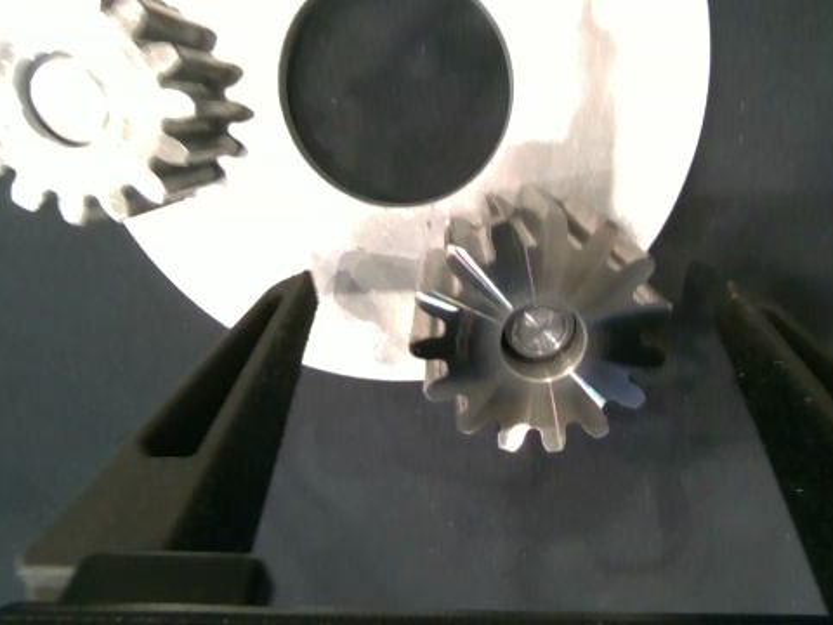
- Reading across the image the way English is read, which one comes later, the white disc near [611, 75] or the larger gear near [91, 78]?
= the white disc
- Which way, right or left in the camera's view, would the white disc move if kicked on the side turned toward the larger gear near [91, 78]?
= right
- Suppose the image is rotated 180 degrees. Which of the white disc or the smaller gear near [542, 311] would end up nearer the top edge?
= the smaller gear
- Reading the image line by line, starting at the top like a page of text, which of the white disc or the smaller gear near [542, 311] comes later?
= the smaller gear
